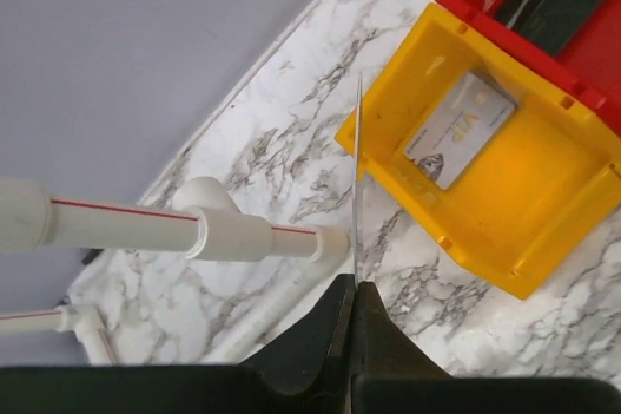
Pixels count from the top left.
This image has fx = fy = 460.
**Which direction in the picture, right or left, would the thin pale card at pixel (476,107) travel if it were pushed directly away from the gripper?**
right

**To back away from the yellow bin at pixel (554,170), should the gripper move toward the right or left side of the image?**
left

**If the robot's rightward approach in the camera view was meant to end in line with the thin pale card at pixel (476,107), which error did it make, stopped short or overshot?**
stopped short

